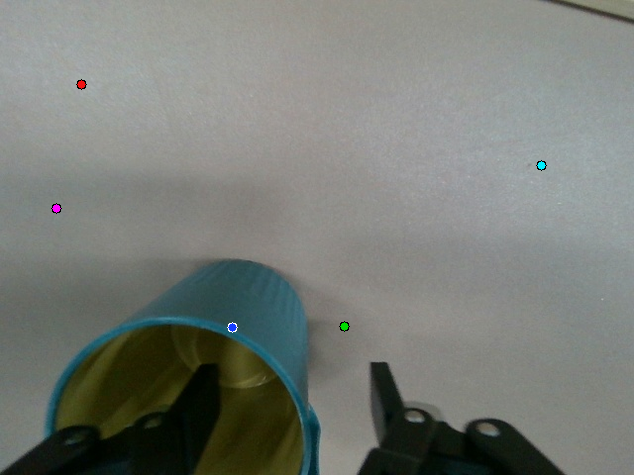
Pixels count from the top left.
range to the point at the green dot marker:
8 inches
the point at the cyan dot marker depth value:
8 inches
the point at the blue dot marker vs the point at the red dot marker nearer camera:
The point at the blue dot marker
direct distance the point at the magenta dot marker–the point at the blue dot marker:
5 inches
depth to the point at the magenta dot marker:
8 inches
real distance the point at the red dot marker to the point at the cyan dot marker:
9 inches
